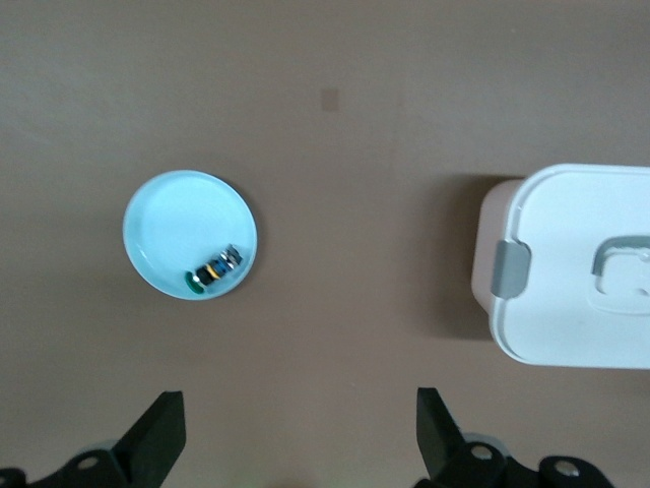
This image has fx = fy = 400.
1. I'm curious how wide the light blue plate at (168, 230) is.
19 centimetres
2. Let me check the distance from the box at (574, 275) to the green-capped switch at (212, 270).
46 centimetres
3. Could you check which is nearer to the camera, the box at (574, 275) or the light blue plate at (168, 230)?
the box
